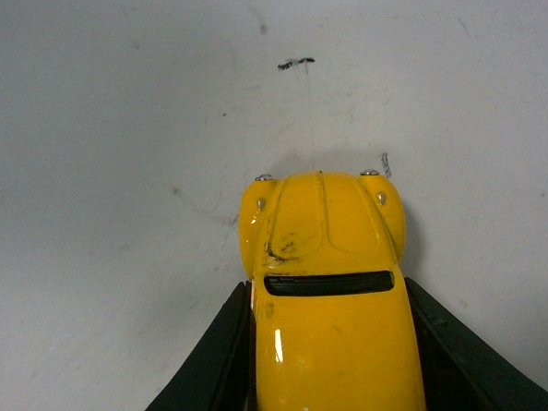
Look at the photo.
toy position in the image: (327, 306)
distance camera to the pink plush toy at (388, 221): No pink plush toy in view
pixel (470, 386) vs pixel (459, 15) nearer: Pixel (470, 386)
pixel (399, 36) camera distance: 0.15 m
